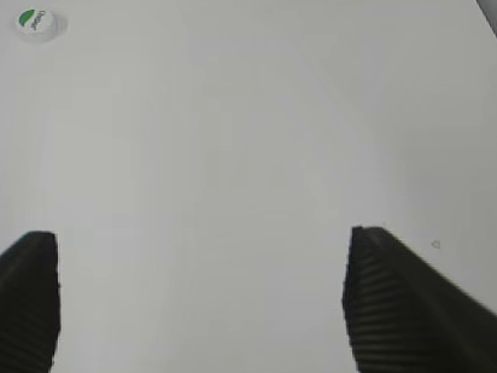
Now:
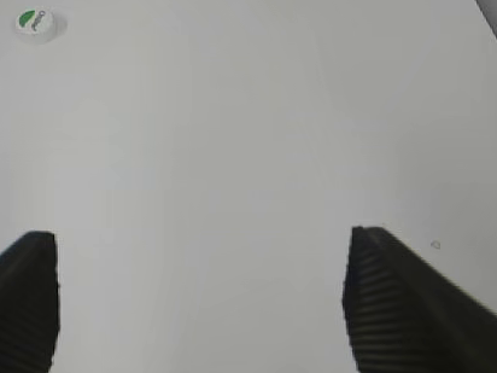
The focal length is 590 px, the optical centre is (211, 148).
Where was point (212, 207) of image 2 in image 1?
[213, 207]
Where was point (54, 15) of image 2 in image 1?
[54, 14]
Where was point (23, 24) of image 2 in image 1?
[23, 24]
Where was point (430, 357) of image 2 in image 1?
on the gripper
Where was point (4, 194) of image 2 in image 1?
[4, 195]
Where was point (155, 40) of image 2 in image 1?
[155, 39]
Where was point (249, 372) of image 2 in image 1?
[250, 372]
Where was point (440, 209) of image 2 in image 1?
[441, 209]
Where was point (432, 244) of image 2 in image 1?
[433, 244]
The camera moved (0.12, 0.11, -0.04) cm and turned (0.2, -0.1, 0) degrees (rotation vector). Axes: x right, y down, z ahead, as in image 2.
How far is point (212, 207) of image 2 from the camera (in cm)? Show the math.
Match in image 1: (213, 207)
Lens distortion: small
With the camera's turn undone = (213, 207) rotated by (-0.2, 0.1, 0) degrees = (214, 209)
Disparity in x = 214 - 212 = 2 px, too small to triangulate
Depth by eye ≈ 35.6 cm
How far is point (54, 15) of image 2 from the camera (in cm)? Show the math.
Match in image 1: (54, 14)
Lens distortion: small
With the camera's turn undone = (54, 14) rotated by (-0.2, 0.1, 0) degrees = (55, 16)
Disparity in x = 55 - 54 = 1 px, too small to triangulate
Depth by eye ≈ 44.4 cm
